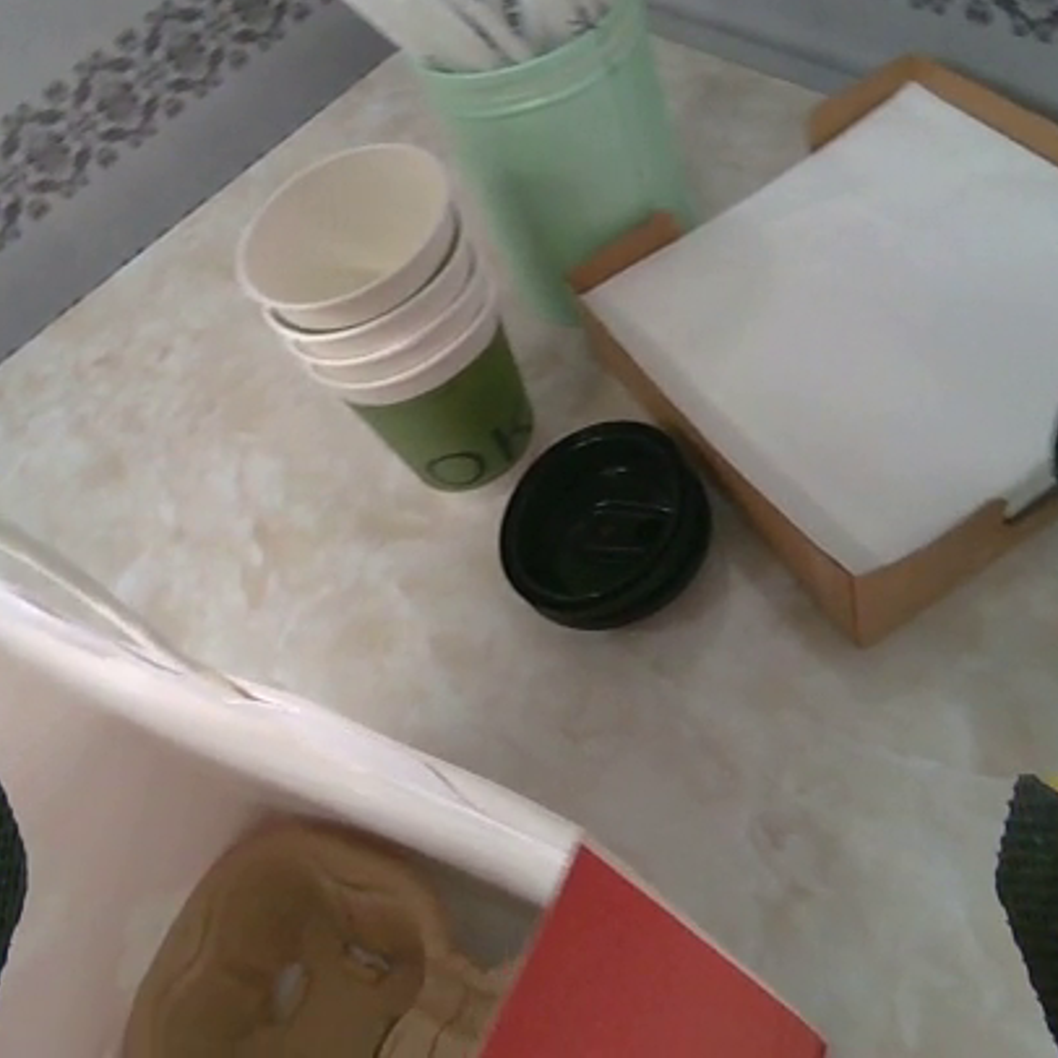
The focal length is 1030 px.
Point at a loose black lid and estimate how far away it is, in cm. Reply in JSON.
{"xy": [611, 525], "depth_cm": 43.7}
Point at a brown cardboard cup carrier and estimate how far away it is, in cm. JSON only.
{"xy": [287, 965], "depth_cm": 37.2}
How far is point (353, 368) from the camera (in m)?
0.398
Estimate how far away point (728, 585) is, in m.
0.428
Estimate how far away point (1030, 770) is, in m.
0.351
